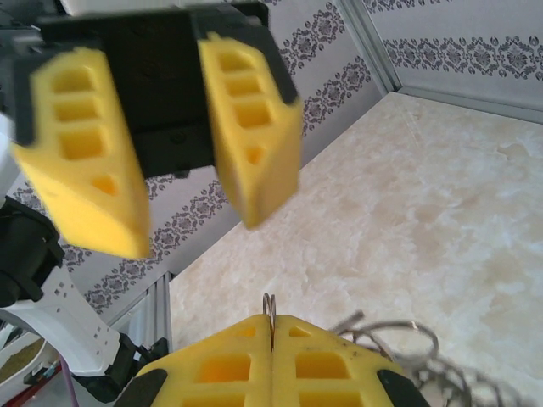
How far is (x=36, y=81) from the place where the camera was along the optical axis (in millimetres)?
94

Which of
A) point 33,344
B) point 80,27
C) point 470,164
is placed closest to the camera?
point 80,27

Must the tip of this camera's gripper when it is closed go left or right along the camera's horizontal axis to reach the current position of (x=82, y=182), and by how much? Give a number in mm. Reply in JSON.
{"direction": "left", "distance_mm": 47}

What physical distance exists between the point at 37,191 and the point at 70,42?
2.21 inches

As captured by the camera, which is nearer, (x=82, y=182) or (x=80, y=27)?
(x=82, y=182)

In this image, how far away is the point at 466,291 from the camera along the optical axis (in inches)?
15.10

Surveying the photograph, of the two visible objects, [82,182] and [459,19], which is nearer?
[82,182]

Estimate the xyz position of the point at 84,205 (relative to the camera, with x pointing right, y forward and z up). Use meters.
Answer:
(-0.045, 0.080, 0.000)

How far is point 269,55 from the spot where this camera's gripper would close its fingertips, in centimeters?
8.7

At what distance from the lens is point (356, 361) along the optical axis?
66 millimetres

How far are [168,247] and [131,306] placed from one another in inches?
7.24

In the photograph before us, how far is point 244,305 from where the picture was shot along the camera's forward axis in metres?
0.60

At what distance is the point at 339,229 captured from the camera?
1.903ft

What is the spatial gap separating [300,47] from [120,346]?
67.8 centimetres

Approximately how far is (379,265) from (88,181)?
455 millimetres

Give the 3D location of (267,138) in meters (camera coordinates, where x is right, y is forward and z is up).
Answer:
(-0.001, 0.093, 0.019)

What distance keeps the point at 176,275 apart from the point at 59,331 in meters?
0.45

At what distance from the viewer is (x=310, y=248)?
594 mm

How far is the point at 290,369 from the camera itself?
65 mm

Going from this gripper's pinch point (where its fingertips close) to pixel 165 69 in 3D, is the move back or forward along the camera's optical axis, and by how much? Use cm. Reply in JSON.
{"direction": "forward", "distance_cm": 3.7}

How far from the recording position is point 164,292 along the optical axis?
2.641 ft

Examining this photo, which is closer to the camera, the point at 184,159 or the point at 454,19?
the point at 184,159

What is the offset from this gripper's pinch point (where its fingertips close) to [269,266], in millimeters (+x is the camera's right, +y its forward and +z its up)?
(-5, 537, -77)

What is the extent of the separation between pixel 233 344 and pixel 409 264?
42.8cm

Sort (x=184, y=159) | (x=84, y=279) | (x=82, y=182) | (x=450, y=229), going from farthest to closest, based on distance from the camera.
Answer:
(x=84, y=279)
(x=450, y=229)
(x=184, y=159)
(x=82, y=182)

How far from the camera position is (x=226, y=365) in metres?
0.07

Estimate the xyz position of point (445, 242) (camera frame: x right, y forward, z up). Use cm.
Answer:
(23.1, 44.0, -4.8)
